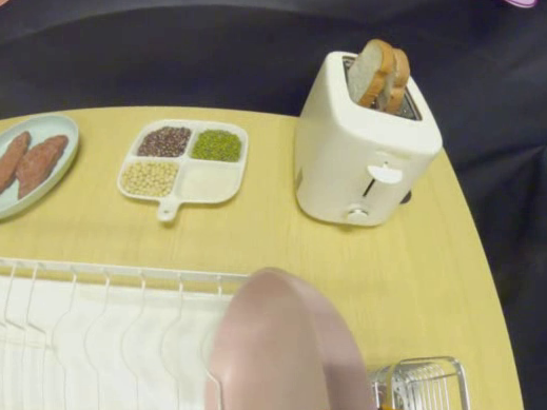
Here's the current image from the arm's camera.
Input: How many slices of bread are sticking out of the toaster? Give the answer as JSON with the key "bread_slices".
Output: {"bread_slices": 2}
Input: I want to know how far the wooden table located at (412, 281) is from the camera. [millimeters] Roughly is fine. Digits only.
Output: 398
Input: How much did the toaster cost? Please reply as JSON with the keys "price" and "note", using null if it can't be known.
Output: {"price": null, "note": "The photo doesn't show what the toaster cost."}
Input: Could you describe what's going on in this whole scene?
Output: A light wooden table with a dark cloth behind it holds a white toaster with bread in it, a divided white dish with beans sorted by colour, and a pale dish with brown pieces of food. In the foreground there is a white wire rack with a pink plate-like object standing in it, and a metal wire basket sits nearby.
